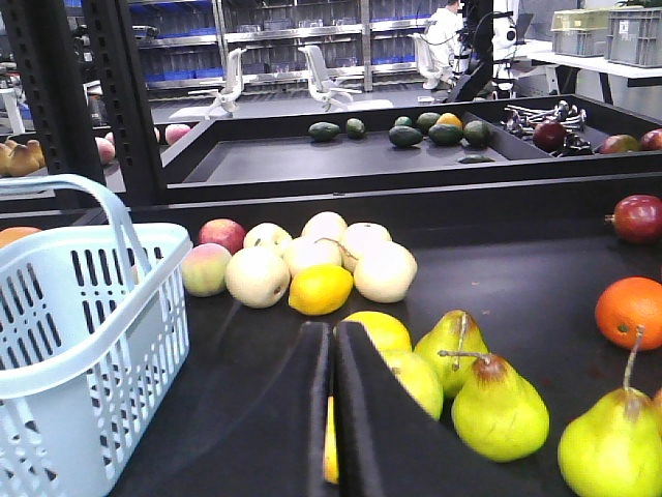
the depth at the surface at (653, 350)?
about 21.7 inches
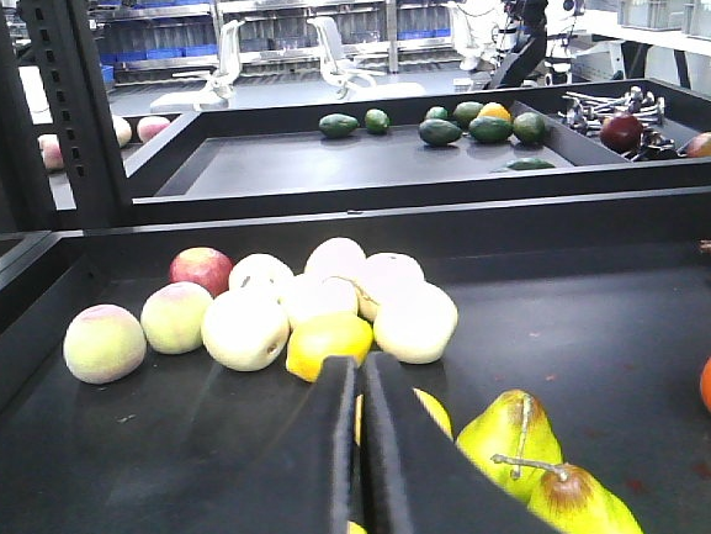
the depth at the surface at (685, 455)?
about 18.9 inches
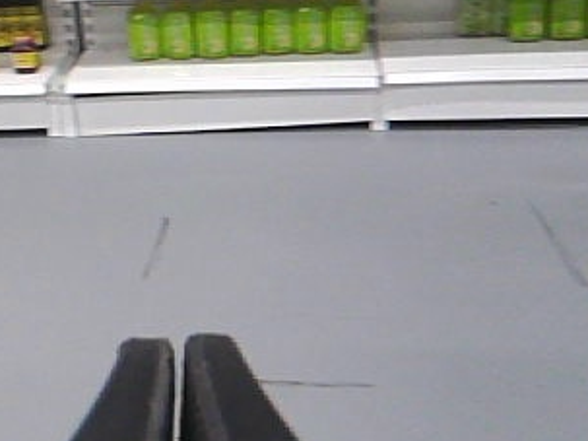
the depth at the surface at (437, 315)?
about 73.9 inches
